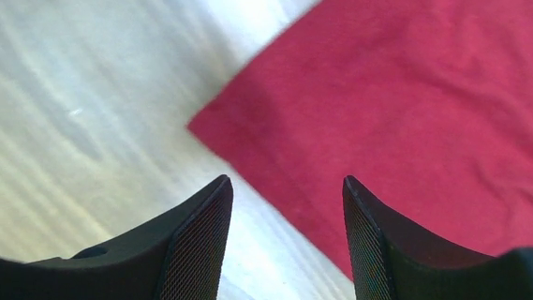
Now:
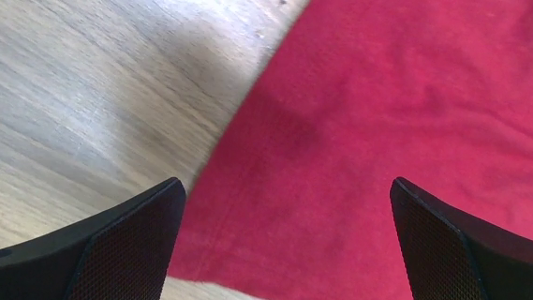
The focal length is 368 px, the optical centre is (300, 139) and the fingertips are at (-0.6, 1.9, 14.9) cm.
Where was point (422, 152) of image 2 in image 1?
[451, 116]
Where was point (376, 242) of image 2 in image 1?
[384, 187]
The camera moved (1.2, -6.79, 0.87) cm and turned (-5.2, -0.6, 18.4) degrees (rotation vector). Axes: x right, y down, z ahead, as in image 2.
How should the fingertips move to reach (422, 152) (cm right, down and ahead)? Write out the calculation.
In image 1: (451, 116)
Lens distortion: small
Without the rotation = (451, 116) rotated by (5.2, 0.6, -18.4) degrees = (437, 34)
Disparity in y = 34 - 152 = -118 px
Pixels from centre = 34 - 139 = -105 px
Depth = (focal length * move down - pixels from centre * move ahead) / disparity = (368 * (-6.79) - (-105) * 0.87) / (-118) = (-2498.72 - (-91.35)) / (-118) = -2407.37 / (-118) = 20.4 cm
Right of the camera = (x - centre x) * depth / focal length = (422 - 300) * 20.4 / 368 = 6.8 cm
Down from the camera = (y - centre y) * depth / focal length = (152 - 139) * 20.4 / 368 = 0.7 cm
Offset = (right, down, depth) - fingertips = (6.8, 0.7, 20.4) - (-0.6, 1.9, 14.9) = (7.4, -1.2, 5.5) cm
Between the fingers? no
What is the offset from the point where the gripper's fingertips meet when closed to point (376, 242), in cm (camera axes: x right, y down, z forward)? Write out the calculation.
In image 1: (384, 187)
Lens distortion: small
Without the rotation = (384, 187) rotated by (5.2, 0.6, -18.4) degrees = (393, 125)
Disparity in y = 125 - 242 = -117 px
Pixels from centre = 125 - 139 = -14 px
Depth = (focal length * move down - pixels from centre * move ahead) / disparity = (368 * (-6.79) - (-14) * 0.87) / (-117) = (-2498.72 - (-12.18)) / (-117) = -2486.54 / (-117) = 21.3 cm
Right of the camera = (x - centre x) * depth / focal length = (376 - 300) * 21.3 / 368 = 4.4 cm
Down from the camera = (y - centre y) * depth / focal length = (242 - 139) * 21.3 / 368 = 6.0 cm
Offset = (right, down, depth) - fingertips = (4.4, 6.0, 21.3) - (-0.6, 1.9, 14.9) = (5.0, 4.1, 6.4) cm
Between the fingers? no
